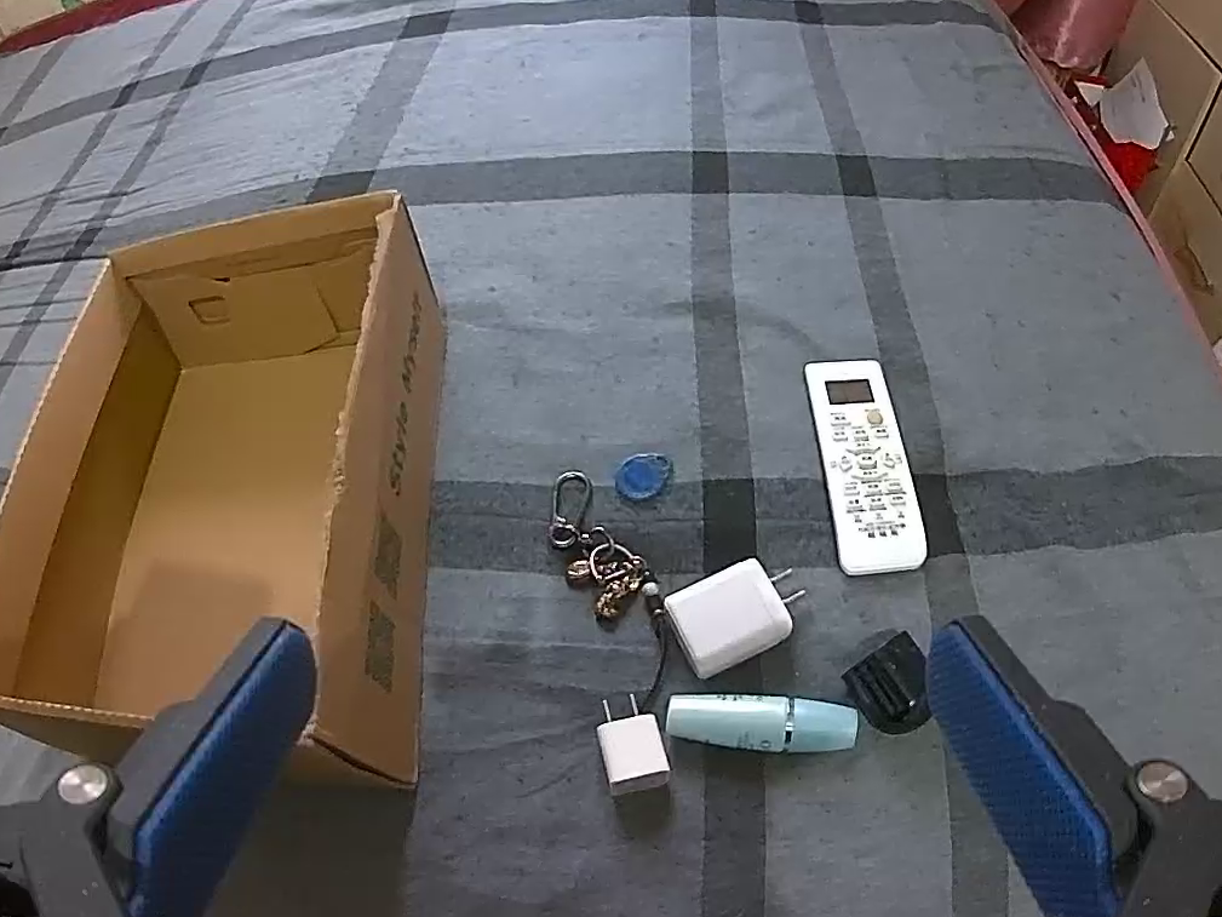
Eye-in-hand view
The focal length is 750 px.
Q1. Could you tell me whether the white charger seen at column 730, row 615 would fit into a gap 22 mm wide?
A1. no

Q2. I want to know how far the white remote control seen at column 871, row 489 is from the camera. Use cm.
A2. 38 cm

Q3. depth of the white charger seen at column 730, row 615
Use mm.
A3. 341 mm

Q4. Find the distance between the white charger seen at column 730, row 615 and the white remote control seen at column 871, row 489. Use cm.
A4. 11 cm

